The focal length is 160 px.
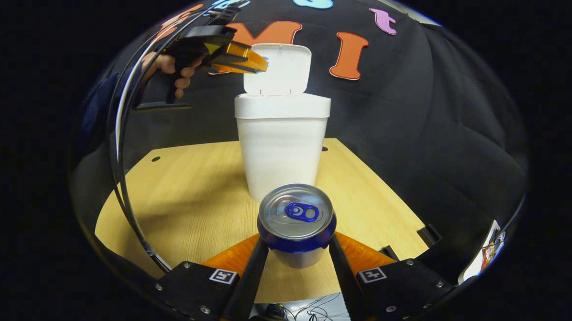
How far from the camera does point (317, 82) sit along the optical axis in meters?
0.579

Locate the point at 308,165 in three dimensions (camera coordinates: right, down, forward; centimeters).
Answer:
(5.3, 1.4, 35.3)

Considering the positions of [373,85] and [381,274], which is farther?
[373,85]

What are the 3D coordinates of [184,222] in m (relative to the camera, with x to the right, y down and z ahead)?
(-0.260, 0.169, 0.298)

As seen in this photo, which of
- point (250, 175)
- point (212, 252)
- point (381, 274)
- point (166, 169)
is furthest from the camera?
point (166, 169)

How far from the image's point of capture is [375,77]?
546 millimetres

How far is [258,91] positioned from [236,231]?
17.01 inches

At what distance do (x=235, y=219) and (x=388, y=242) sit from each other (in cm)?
36.6

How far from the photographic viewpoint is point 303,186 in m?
0.117

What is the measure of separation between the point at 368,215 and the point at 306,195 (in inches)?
12.34

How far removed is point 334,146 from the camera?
0.715 metres

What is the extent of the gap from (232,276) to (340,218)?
321 mm

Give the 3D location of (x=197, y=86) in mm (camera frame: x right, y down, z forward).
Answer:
(-380, -363, 511)

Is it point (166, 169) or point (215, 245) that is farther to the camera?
point (166, 169)

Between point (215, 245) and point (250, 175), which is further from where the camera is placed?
point (250, 175)

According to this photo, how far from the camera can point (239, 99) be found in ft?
0.850

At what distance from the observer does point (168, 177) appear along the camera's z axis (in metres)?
0.460

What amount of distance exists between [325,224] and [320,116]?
0.237m

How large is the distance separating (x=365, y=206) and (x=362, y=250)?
1.033ft

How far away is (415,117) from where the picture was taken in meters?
0.516

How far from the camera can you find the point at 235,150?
671mm

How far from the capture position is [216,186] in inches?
17.24

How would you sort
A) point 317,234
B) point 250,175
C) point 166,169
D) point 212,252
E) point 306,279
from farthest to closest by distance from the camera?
1. point 166,169
2. point 250,175
3. point 212,252
4. point 306,279
5. point 317,234
